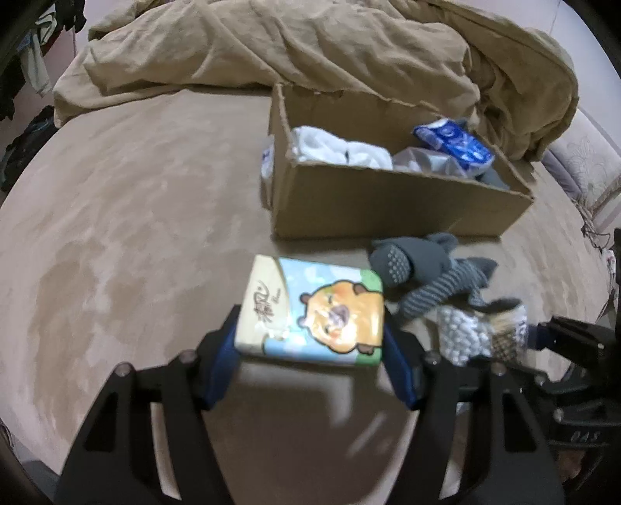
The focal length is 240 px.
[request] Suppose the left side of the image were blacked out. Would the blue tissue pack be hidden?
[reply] no
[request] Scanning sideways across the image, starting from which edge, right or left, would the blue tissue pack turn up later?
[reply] left
